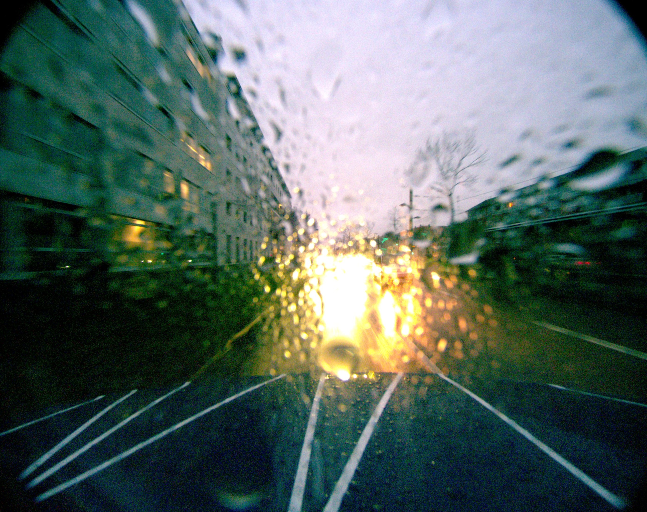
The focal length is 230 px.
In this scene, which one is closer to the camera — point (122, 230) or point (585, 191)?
point (122, 230)

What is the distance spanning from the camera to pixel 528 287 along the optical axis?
8.95 m

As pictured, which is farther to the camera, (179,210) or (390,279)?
(179,210)

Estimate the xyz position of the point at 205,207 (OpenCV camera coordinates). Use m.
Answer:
(-11.40, -4.88, 21.66)

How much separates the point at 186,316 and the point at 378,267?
396 inches

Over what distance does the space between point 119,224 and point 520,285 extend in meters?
18.7

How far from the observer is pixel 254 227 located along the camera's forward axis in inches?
1303

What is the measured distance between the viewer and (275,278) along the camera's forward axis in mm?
13457

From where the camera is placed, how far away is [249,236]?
1196 inches

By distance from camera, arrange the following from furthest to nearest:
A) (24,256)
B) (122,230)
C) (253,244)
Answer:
1. (253,244)
2. (122,230)
3. (24,256)

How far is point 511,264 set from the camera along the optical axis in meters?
9.68

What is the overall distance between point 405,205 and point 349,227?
148 feet

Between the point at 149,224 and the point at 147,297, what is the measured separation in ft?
32.0

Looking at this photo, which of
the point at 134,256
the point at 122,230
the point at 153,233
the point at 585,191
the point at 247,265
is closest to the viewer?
the point at 122,230

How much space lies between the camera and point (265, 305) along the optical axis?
23.2 feet

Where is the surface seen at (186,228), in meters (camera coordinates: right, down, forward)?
(-9.97, -2.14, 16.35)

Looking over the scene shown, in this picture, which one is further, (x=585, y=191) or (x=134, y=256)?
(x=585, y=191)

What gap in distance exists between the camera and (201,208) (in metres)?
18.3

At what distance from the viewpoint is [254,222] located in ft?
108

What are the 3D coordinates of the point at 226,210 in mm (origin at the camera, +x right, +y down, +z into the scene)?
(-9958, -4827, 23001)

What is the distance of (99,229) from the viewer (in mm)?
9717

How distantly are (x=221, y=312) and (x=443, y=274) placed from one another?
14110 millimetres

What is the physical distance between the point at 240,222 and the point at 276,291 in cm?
2032
